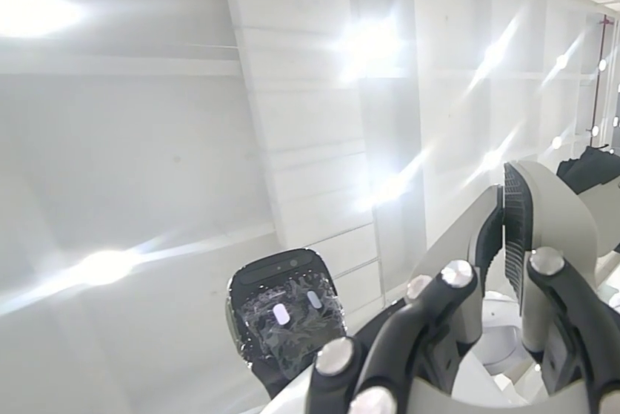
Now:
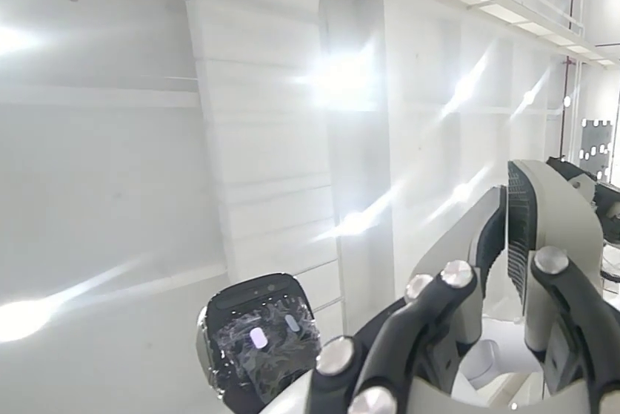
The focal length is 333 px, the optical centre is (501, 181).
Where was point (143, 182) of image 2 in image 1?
[196, 147]
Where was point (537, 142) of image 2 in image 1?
[569, 109]
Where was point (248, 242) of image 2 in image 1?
[292, 205]
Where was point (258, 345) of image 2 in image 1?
[280, 321]
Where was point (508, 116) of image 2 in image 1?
[540, 81]
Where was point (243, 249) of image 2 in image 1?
[288, 211]
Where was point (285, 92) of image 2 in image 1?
[318, 59]
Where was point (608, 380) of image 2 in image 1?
on the gripper
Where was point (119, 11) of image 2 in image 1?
out of view
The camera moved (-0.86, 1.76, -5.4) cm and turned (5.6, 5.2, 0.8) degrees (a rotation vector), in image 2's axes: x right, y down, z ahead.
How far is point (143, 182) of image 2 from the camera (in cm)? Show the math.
Same point in image 1: (196, 147)
Lens distortion: small
With the camera's turn undone = (196, 147) rotated by (-5.6, -5.2, -0.8) degrees = (137, 183)
Parallax in x = 137 - 143 = -6 px, too small to triangulate
Depth by eye: about 353.1 cm
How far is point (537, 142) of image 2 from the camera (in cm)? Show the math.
Same point in image 1: (569, 109)
Lens distortion: small
With the camera's turn undone = (569, 109) rotated by (-5.6, -5.2, -0.8) degrees = (536, 143)
Parallax in x = 536 - 537 = -1 px, too small to triangulate
Depth by eye: about 767.4 cm
